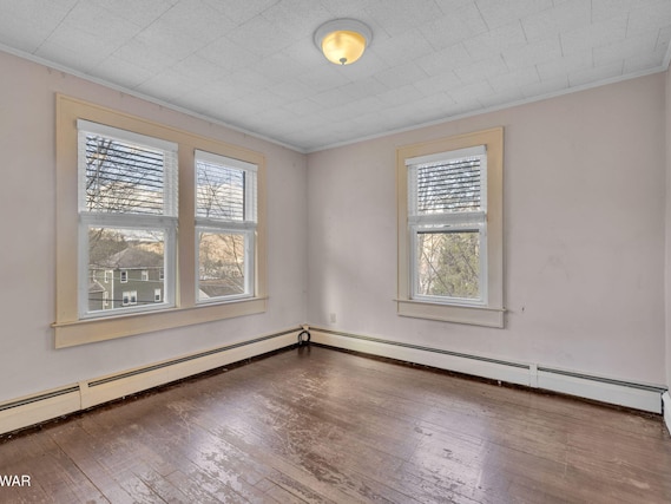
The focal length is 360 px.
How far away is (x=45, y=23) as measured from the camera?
2108mm

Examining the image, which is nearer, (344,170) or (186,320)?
(186,320)

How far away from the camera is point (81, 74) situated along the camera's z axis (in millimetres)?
2716

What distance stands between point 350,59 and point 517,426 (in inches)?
111

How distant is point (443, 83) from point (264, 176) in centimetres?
224

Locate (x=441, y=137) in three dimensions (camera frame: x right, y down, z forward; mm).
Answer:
(1116, -1212, 3860)

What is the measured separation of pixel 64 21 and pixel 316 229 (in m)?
3.28

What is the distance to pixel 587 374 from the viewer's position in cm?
312

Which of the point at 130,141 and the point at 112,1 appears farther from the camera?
the point at 130,141

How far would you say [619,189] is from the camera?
300 centimetres

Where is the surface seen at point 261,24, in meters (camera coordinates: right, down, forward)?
(-0.46, -1.39, 2.18)

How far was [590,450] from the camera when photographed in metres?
2.35

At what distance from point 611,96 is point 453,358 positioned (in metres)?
2.69

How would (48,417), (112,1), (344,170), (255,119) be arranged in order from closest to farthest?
(112,1), (48,417), (255,119), (344,170)

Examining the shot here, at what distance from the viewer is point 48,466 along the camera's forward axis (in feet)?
6.70

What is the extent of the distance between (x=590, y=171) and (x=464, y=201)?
3.45 ft

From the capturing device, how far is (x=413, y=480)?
201 cm

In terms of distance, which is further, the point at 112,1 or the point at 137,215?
the point at 137,215

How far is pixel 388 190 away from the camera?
4.24 metres

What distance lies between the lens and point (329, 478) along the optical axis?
201 centimetres

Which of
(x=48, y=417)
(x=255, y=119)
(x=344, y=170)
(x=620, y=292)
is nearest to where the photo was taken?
(x=48, y=417)

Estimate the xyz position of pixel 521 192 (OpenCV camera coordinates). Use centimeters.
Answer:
(173, -55, 343)

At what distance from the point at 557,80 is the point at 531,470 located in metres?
2.89
